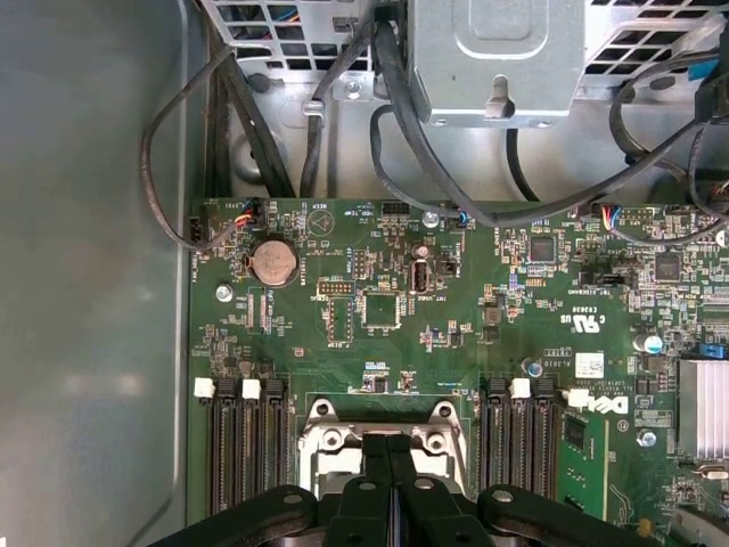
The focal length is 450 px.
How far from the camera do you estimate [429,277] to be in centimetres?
20.7

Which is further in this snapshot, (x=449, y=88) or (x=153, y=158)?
(x=153, y=158)

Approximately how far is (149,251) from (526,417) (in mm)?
176

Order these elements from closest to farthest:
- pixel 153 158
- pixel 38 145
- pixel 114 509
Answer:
1. pixel 38 145
2. pixel 114 509
3. pixel 153 158

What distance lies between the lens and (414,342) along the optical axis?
20.7 cm

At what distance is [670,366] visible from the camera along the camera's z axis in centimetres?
20.6

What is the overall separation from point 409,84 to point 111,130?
99mm

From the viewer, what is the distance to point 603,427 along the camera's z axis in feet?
0.57

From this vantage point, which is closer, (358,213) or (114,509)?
(114,509)

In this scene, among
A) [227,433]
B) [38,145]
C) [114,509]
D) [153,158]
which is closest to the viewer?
[38,145]

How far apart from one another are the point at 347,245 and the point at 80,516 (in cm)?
13.9

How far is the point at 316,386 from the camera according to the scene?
20.7 cm

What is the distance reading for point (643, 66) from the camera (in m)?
0.21

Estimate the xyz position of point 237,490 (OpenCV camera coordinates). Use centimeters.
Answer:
(-5.7, 9.7, 20.5)

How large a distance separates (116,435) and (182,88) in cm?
14.7

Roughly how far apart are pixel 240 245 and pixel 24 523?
0.415ft

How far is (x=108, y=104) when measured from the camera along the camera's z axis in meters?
0.15

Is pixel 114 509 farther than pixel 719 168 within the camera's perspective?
No

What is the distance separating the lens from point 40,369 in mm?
118

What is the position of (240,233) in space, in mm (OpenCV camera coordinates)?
(-56, -21, 209)

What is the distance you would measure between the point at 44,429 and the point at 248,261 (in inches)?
3.96

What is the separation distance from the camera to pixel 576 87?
0.13 metres

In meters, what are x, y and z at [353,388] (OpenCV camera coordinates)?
(-0.004, 0.050, 0.207)
